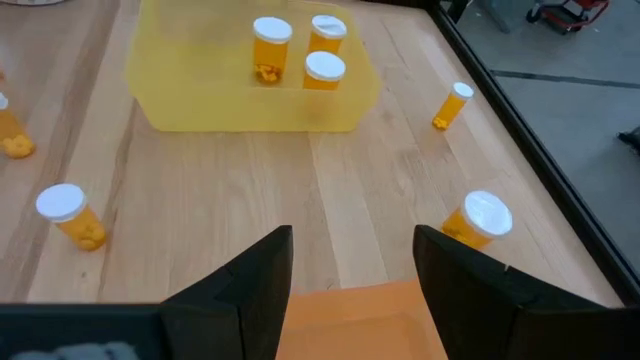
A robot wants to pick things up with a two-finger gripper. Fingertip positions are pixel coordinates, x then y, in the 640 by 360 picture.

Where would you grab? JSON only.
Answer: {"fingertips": [[435, 99], [466, 117]]}

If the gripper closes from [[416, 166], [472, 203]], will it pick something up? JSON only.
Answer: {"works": false, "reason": "finger_hits_object"}

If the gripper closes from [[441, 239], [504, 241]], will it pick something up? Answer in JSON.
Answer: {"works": true}

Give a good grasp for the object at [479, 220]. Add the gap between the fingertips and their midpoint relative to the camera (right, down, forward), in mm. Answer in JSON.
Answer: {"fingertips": [[443, 202], [496, 256]], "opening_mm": 66, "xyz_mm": [139, 44, 304]}

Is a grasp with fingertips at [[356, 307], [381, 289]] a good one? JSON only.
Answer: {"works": false, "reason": "too_narrow"}

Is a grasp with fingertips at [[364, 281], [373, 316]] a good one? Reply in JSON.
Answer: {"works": true}

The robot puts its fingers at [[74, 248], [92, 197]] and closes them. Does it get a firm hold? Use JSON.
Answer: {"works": true}

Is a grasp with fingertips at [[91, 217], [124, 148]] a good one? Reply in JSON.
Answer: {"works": false, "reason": "finger_hits_object"}

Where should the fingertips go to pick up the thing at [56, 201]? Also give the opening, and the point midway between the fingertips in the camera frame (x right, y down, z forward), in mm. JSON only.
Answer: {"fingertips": [[42, 242], [110, 203]], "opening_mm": 48, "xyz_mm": [-180, 30, 238]}

